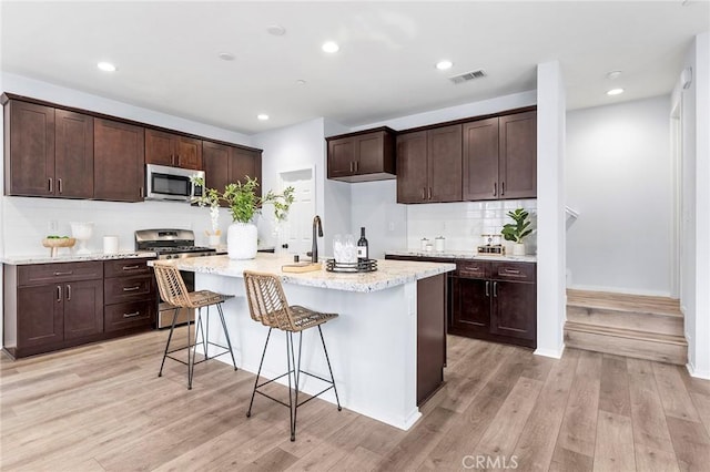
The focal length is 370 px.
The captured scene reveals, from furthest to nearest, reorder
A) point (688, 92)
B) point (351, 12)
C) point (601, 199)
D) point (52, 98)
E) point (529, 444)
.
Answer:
point (601, 199) > point (52, 98) > point (688, 92) > point (351, 12) > point (529, 444)

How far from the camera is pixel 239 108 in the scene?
482cm

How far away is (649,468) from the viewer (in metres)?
1.85

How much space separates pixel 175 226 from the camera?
17.1 ft

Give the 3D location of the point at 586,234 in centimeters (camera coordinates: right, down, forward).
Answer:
(307, -2, 486)

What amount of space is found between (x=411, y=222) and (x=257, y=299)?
3.35 meters

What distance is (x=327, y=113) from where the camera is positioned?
5059 mm

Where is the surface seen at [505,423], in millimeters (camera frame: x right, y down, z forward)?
(940, 1175, 2285)

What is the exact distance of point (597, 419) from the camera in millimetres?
2324

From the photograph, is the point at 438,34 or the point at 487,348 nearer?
the point at 438,34

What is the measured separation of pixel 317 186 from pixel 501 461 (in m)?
4.16

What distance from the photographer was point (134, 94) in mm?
4289

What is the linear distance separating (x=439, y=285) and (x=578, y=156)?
11.2 feet

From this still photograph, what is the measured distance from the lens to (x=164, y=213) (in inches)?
201

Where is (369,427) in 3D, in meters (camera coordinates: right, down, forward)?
(0.09, 1.18, 2.26)

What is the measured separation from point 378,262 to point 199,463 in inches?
67.8

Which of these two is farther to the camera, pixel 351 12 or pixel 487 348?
pixel 487 348

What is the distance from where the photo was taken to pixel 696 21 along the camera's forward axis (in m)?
2.77

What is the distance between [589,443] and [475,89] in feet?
11.6

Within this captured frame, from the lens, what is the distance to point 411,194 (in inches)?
191

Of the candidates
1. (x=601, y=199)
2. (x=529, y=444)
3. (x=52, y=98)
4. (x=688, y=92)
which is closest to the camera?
(x=529, y=444)

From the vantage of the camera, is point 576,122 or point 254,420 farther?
point 576,122

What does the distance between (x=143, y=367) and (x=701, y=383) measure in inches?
181
